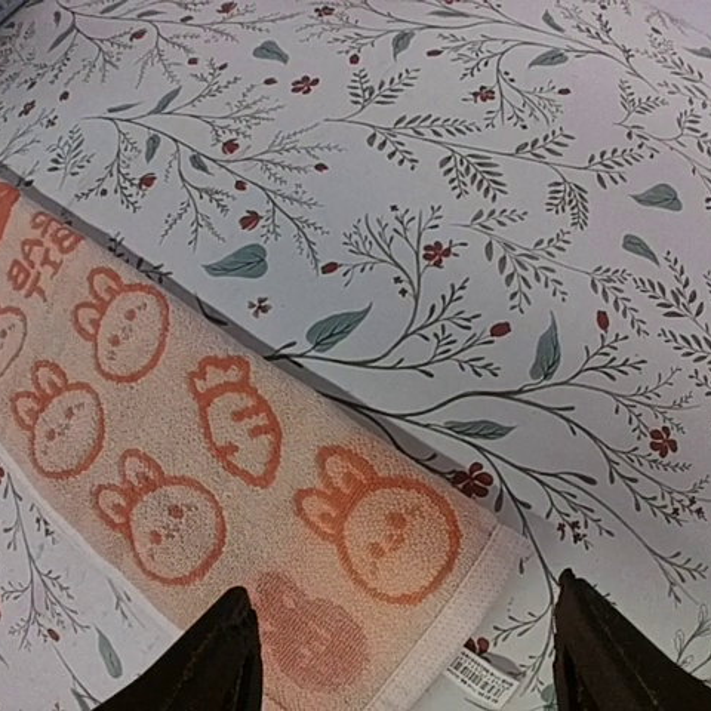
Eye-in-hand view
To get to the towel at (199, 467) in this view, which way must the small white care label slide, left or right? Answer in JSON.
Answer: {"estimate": "left"}
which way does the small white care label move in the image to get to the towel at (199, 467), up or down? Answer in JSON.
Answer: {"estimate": "up"}
